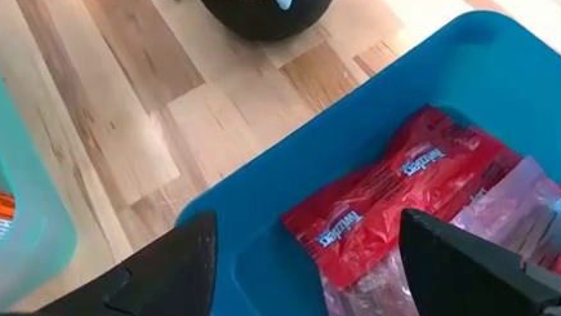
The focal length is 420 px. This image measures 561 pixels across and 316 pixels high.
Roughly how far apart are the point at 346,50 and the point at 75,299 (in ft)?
0.808

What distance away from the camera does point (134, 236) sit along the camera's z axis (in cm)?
23.7

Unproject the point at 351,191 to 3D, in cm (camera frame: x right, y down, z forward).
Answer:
(3.7, 1.8, 22.1)

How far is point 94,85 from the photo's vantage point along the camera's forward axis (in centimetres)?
28.2

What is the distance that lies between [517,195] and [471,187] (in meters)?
0.023

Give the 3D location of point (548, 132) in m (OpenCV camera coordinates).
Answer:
(0.130, -0.013, 0.202)

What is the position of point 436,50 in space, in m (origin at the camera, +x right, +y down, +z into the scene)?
(0.076, -0.052, 0.204)

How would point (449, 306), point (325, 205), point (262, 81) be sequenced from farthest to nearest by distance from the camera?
point (262, 81), point (325, 205), point (449, 306)

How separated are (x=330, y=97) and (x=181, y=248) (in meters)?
0.199

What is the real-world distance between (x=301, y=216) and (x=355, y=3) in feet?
0.531

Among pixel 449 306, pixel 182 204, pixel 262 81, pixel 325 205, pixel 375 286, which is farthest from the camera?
pixel 262 81

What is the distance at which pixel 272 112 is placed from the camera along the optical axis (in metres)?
0.263

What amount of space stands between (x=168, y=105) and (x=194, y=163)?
4.7 cm

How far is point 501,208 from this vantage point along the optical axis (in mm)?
212

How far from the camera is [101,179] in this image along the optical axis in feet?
0.830

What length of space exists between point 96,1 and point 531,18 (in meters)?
0.310

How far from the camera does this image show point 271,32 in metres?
0.263

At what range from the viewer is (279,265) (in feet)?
0.724

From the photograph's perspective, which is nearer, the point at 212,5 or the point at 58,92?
the point at 212,5

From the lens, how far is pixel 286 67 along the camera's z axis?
27.6 cm

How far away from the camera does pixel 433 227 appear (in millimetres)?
92

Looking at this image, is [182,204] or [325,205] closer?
[325,205]

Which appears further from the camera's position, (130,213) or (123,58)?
(123,58)
